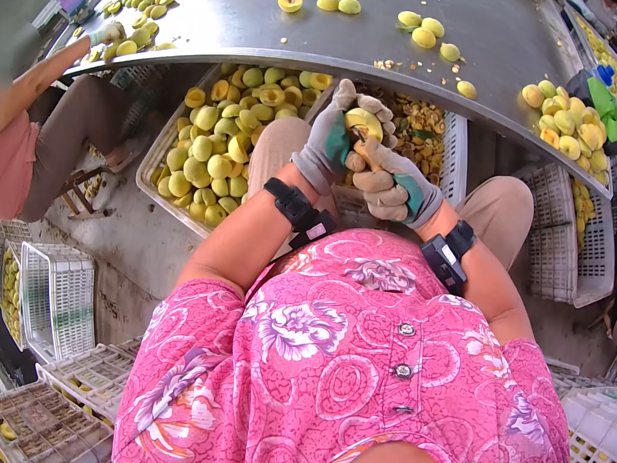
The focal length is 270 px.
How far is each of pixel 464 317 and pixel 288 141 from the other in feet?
1.26

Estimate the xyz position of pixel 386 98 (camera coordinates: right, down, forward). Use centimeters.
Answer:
(25.0, -42.5, 74.7)

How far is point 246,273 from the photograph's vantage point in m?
0.33

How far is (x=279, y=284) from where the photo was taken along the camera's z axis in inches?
9.71

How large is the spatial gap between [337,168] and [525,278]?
105.2cm

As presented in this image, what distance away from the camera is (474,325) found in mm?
204

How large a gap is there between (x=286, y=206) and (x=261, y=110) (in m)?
0.38

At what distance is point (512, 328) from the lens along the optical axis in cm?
23.3

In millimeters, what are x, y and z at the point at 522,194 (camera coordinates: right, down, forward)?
(368, -64, 345)

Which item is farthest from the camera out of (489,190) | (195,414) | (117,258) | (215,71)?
(117,258)

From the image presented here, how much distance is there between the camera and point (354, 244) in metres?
0.33

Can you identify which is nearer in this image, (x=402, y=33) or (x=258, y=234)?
(x=258, y=234)

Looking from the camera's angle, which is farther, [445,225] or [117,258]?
[117,258]

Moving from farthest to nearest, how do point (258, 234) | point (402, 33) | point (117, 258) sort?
point (117, 258) > point (402, 33) > point (258, 234)

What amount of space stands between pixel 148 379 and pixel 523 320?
1.302 feet

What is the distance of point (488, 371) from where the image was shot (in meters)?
0.15

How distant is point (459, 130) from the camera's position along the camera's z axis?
1.965 ft

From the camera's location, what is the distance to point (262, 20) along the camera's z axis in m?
0.51

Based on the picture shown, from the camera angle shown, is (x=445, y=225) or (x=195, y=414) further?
(x=445, y=225)

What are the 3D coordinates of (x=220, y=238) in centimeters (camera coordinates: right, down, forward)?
(-10.7, 0.9, 31.2)

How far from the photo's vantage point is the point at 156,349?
0.559ft

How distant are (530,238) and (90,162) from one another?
2.13 metres

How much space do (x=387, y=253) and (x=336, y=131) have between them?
16.6 centimetres
